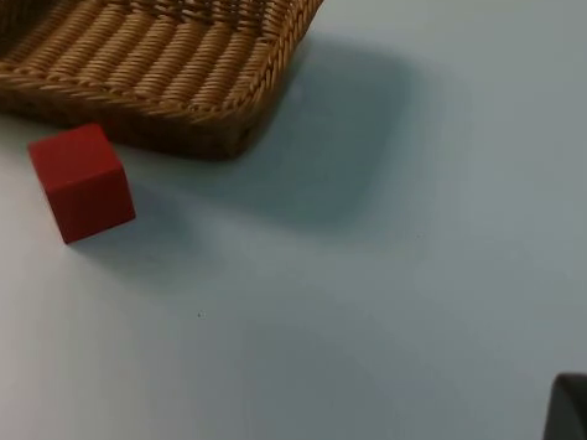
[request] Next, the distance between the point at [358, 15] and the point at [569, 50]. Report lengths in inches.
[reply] 7.2 inches.
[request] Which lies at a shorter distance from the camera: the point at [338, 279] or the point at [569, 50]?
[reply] The point at [338, 279].
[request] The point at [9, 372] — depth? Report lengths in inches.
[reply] 17.3 inches.
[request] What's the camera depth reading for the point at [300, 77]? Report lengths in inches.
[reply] 24.4 inches.
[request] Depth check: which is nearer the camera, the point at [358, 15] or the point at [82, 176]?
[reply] The point at [82, 176].
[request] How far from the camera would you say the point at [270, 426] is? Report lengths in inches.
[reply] 16.3 inches.
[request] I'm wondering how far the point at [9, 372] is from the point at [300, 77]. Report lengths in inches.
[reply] 12.6 inches.
